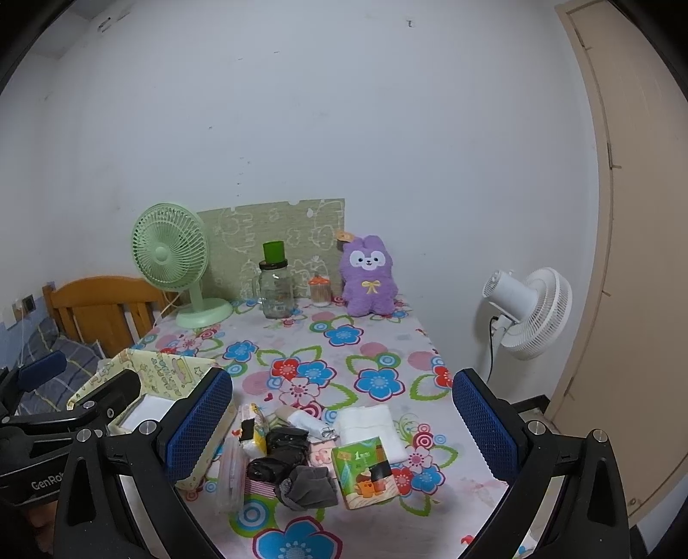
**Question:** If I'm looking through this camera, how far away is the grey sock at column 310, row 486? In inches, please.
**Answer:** Looking through the camera, the grey sock at column 310, row 486 is about 8.0 inches away.

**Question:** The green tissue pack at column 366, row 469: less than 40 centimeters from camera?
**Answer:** yes

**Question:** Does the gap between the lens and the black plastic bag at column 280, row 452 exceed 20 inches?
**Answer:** no

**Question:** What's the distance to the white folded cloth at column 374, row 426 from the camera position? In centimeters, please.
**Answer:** The white folded cloth at column 374, row 426 appears at a camera distance of 29.5 centimeters.

